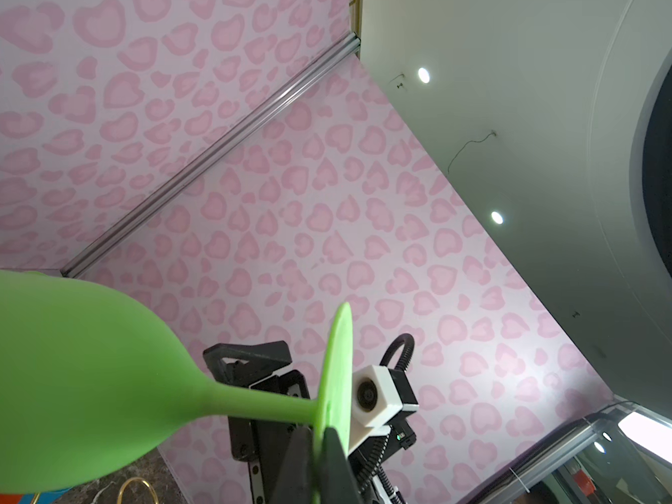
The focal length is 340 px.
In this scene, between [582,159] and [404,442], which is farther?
[582,159]

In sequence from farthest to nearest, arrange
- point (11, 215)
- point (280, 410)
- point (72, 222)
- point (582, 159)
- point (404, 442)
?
point (582, 159), point (72, 222), point (11, 215), point (404, 442), point (280, 410)

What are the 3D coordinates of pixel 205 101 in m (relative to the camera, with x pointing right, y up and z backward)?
(-0.286, 0.305, -0.715)

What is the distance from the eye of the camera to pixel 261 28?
2.177 ft

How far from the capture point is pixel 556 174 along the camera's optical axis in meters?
2.220

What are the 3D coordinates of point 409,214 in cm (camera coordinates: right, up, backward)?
(18.2, 9.0, -87.4)

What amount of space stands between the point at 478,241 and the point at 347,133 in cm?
41.7

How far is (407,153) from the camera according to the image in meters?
0.879

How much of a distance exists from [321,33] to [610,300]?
105.94 inches

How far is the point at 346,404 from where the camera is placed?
133mm

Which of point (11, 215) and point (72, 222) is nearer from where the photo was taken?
point (11, 215)

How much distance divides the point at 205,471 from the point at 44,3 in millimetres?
931

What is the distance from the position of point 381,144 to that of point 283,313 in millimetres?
480

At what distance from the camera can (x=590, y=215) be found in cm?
219.0

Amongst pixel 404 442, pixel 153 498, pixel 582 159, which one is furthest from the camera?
pixel 582 159

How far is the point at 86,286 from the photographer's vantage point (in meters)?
0.131

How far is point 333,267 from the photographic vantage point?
2.854 feet

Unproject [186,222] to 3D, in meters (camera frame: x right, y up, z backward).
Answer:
(-0.404, 0.074, -0.877)

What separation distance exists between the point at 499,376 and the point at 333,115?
28.85 inches

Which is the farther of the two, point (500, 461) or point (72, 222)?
point (500, 461)

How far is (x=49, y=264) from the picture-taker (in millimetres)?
792

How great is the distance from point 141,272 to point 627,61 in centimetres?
206.7

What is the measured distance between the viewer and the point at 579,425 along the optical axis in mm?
788
